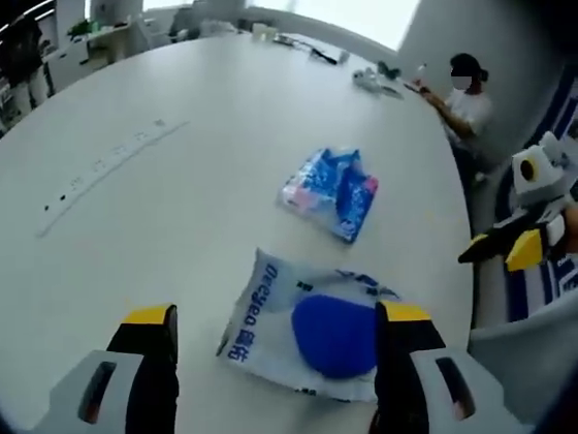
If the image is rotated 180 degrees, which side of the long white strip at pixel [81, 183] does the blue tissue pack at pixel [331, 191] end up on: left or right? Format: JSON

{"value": "left"}

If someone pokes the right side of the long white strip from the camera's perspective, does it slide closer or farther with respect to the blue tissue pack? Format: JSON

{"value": "farther"}

